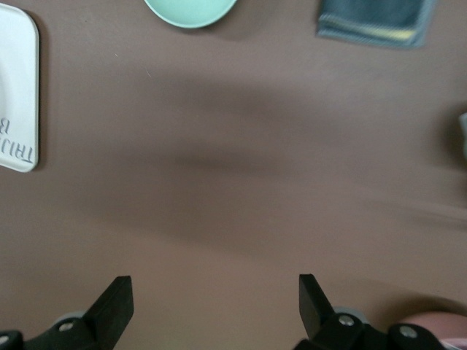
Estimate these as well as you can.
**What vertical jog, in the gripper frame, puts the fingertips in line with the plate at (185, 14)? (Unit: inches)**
9.6 up

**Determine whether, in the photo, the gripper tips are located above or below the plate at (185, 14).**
below

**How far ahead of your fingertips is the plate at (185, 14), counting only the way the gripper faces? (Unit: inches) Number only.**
9.0

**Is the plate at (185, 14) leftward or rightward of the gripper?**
left

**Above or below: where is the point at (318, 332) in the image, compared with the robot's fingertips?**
below

